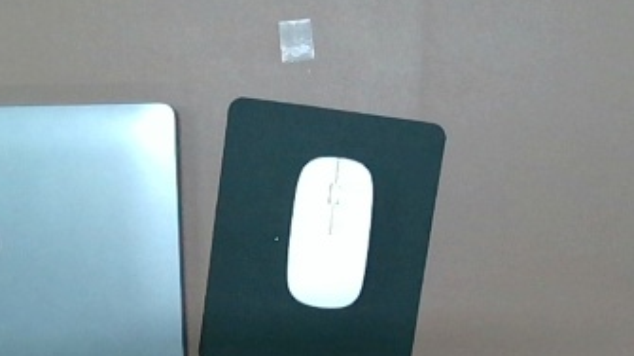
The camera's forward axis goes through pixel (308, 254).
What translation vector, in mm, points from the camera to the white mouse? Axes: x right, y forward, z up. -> [19, 549, 48]
